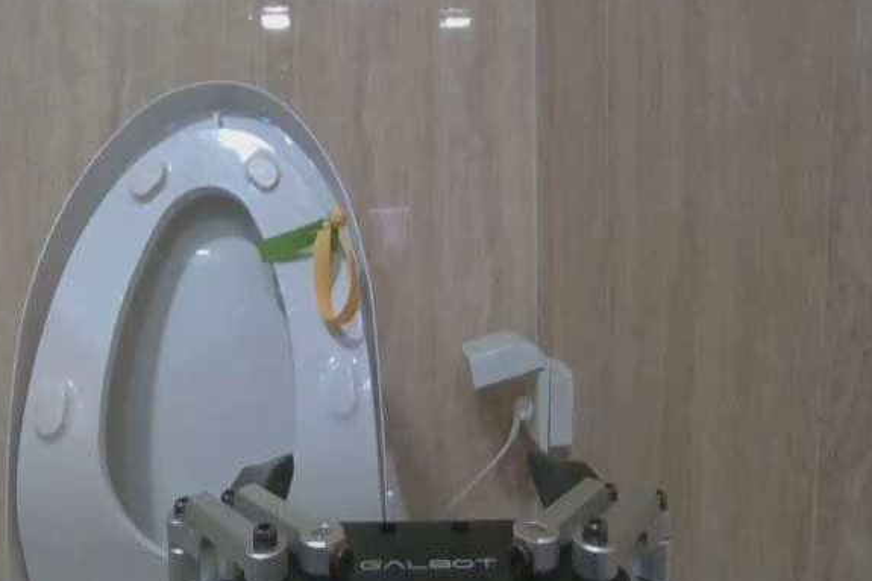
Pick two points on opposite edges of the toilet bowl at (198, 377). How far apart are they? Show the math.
Real size ≈ 40.1 cm
Edges: (13, 402), (378, 354)
Size in the image = sqrt((378 - 13)^2 + (402 - 354)^2) = 368 px
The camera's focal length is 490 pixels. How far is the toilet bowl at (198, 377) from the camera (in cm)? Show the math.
Depth = focal length * real size / size in the image = 490 * 40.1 / 368 = 53.4 cm
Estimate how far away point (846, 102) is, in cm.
30.2
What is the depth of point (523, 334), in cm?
87.0
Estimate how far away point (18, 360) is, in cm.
52.5
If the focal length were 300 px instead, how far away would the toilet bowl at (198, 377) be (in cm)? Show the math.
Depth = focal length * real size / size in the image = 300 * 40.1 / 368 = 32.7 cm
